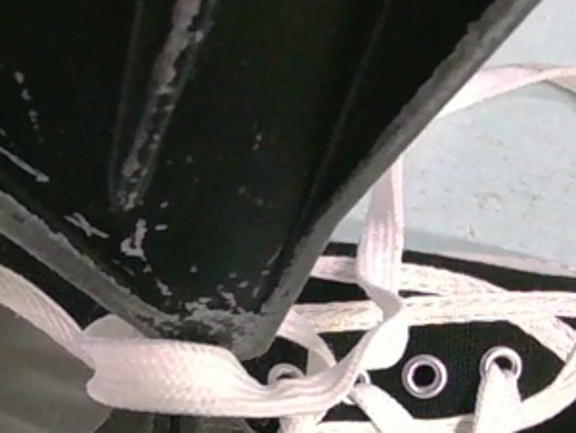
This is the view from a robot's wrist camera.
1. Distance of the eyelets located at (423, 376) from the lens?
Depth: 0.167 m.
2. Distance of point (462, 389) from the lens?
Depth: 0.167 m.
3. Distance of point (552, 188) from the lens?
Depth: 0.219 m.
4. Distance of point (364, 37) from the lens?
Depth: 0.075 m.
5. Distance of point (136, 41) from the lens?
Depth: 0.070 m.
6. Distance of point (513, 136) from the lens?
Depth: 0.222 m.
